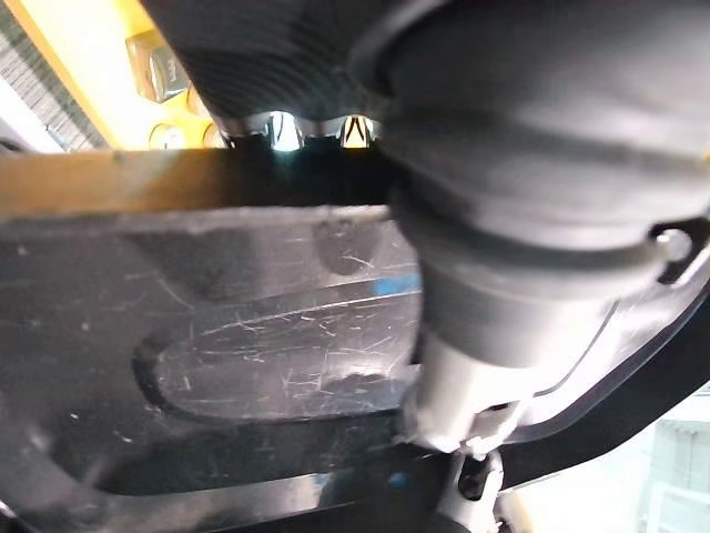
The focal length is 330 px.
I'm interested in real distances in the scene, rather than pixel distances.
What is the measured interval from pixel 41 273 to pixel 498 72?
15.1 cm

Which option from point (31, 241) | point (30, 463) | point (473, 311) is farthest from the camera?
point (30, 463)

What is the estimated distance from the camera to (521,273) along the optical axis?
0.187 ft

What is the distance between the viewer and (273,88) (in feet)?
0.25

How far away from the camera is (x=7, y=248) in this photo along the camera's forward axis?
0.10 meters

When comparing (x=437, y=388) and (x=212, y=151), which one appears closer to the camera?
(x=212, y=151)

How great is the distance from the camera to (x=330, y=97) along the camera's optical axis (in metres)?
0.08

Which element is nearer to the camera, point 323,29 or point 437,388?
point 323,29

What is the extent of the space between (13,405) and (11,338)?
0.05 metres

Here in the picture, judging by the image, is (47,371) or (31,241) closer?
(31,241)

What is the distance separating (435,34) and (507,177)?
0.03m

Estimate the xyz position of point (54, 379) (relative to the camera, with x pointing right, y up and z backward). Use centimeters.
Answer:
(-14.0, -4.6, -15.0)

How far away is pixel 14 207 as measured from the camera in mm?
61

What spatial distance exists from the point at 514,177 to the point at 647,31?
2.1 cm

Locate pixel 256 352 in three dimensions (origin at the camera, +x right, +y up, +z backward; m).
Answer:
(-0.055, -0.038, -0.170)

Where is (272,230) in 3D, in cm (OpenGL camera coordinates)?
(-3.4, 1.7, -12.1)

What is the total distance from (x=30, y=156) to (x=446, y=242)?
0.306 feet

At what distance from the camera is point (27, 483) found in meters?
0.17

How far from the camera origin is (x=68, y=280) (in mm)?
121

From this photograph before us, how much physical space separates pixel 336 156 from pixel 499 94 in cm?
5.3

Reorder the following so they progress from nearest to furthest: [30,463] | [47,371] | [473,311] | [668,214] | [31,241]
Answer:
1. [668,214]
2. [473,311]
3. [31,241]
4. [47,371]
5. [30,463]

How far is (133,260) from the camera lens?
4.84 inches

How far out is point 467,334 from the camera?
0.08 metres
